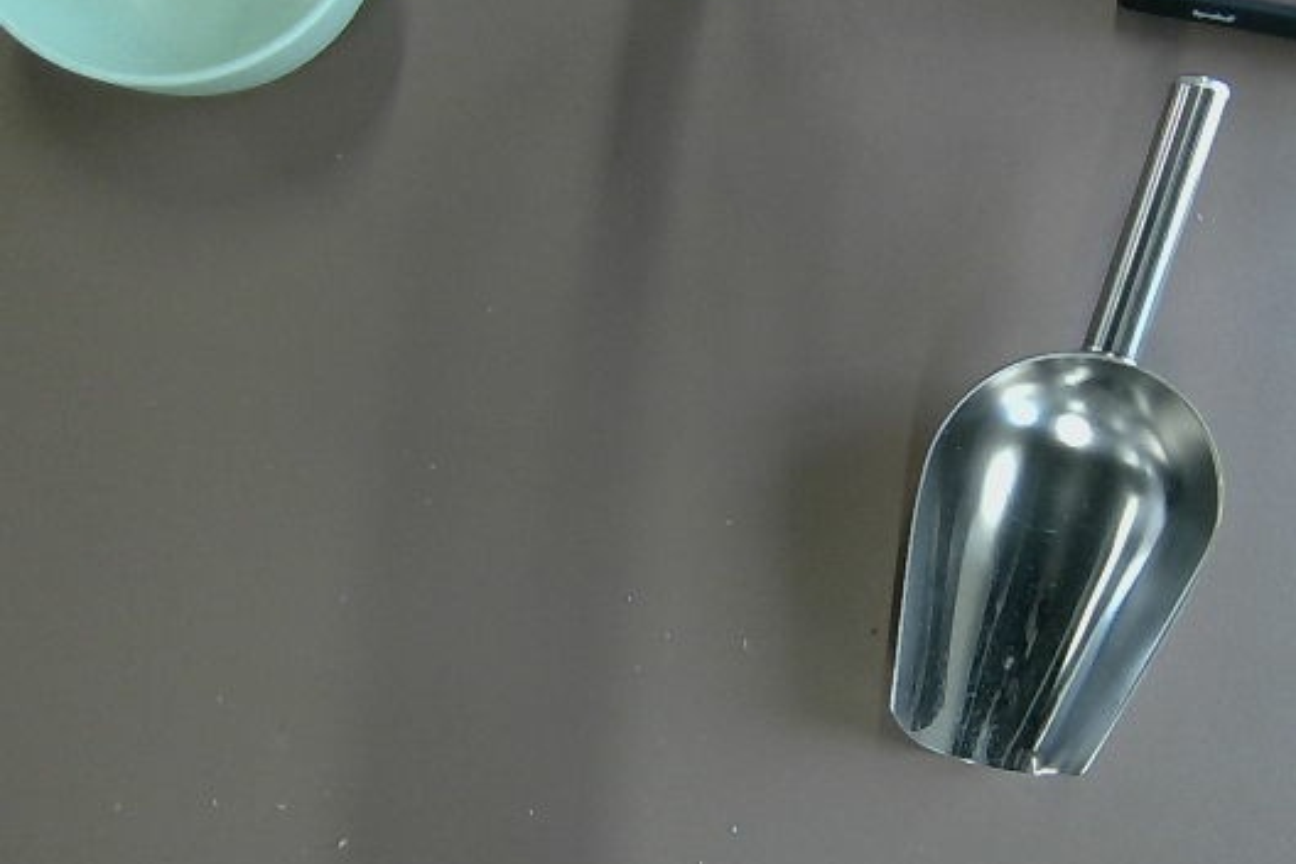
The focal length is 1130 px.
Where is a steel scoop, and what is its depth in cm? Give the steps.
Location: (1066, 514)
Endpoints: (990, 377), (1219, 479)
Size in pixels = sqrt((1219 - 990)**2 + (479 - 377)**2) = 251 px
True size ~ 8.0 cm
Distance = focal length * true size / size in pixels = 1130 * 8.0 / 251 = 36.0 cm
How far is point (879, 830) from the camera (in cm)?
39.5
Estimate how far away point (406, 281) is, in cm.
40.3
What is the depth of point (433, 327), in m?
0.402
